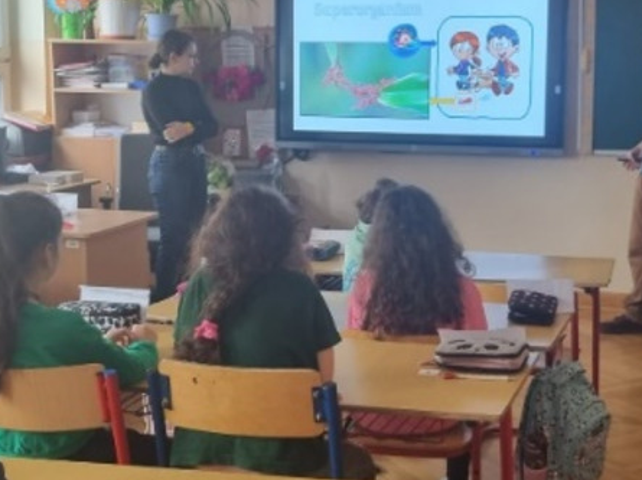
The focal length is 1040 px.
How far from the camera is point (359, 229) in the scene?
3.32 m

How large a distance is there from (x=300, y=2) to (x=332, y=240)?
2.15 metres

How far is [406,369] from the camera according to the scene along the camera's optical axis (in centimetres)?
247

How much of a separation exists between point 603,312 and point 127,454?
3.85 m

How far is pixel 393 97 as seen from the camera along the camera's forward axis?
572 centimetres

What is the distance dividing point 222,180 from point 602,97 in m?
2.09

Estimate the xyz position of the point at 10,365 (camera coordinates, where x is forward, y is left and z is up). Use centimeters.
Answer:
(221, 63, -25)

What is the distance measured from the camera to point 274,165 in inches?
236

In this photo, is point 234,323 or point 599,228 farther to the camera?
point 599,228

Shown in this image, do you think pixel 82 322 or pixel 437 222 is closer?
pixel 82 322

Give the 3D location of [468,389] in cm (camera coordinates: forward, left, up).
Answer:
(231, -33, -33)

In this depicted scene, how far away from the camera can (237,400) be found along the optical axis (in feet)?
7.01

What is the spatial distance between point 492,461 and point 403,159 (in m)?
2.74

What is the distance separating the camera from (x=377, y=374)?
245 centimetres

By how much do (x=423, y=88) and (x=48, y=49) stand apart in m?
2.19

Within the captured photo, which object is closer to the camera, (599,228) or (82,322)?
(82,322)

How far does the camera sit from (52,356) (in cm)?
222

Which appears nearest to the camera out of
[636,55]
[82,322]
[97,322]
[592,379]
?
[82,322]

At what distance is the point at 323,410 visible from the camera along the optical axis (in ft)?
6.88

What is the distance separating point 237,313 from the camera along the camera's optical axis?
2.34m

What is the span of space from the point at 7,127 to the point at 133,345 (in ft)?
12.5

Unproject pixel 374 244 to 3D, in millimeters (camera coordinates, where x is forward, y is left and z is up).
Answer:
(2790, -145, -10)

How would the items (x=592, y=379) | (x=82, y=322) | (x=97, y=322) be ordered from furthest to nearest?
(x=592, y=379) → (x=97, y=322) → (x=82, y=322)
